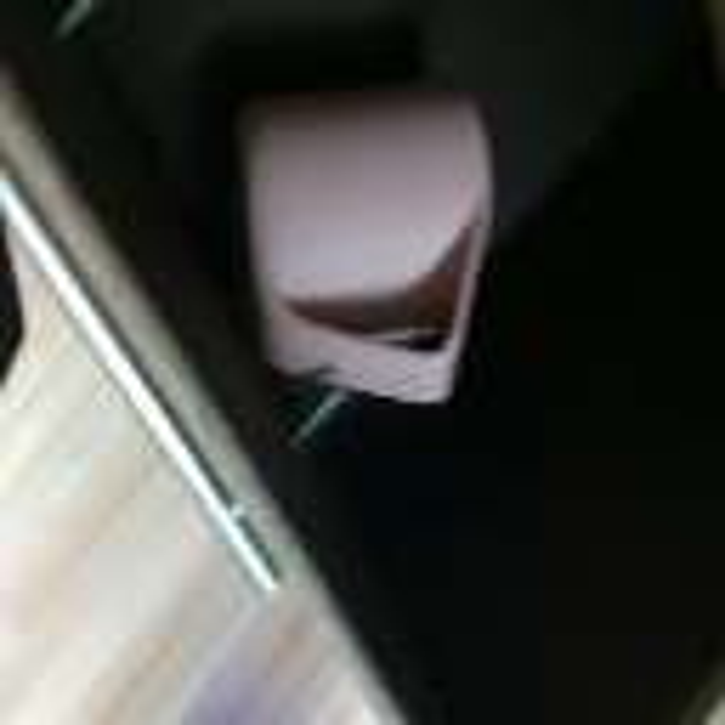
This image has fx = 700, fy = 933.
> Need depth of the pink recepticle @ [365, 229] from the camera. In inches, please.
10.7
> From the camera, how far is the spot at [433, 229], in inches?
10.8
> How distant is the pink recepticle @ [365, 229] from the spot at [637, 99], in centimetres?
20.8
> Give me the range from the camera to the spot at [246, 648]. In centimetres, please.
67.9
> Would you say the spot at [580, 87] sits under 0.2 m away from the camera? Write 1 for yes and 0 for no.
0
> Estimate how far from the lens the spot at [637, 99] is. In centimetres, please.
39.4
